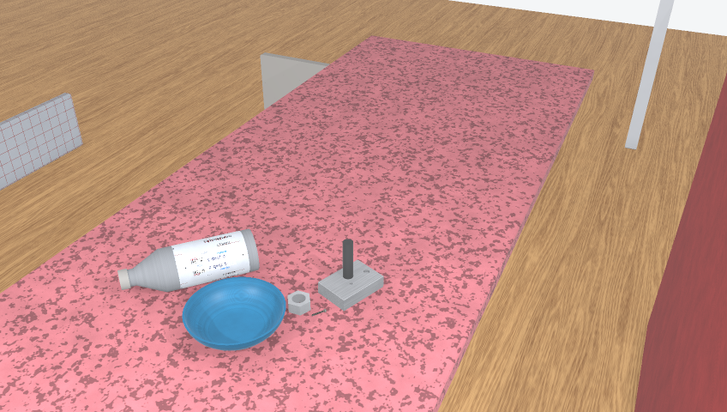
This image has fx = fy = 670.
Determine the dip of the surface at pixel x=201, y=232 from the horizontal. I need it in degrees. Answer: 0 degrees
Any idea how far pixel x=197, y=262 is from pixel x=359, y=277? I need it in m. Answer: 0.24 m
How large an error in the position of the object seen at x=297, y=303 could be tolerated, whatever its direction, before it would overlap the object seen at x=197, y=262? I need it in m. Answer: 0.08 m
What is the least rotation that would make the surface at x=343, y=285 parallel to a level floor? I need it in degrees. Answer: 0 degrees
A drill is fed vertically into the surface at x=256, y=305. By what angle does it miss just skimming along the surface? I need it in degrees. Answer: 57 degrees
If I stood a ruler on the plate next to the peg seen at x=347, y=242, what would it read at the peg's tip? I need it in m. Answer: 0.06 m
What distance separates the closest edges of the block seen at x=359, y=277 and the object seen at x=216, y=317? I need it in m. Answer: 0.07 m
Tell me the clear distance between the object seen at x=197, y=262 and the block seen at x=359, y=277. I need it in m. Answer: 0.10 m
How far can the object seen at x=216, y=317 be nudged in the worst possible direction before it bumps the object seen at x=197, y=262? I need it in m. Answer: 0.03 m
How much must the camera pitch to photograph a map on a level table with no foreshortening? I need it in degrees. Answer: 58 degrees
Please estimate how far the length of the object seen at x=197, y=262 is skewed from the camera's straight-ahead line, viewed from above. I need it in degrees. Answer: 67 degrees
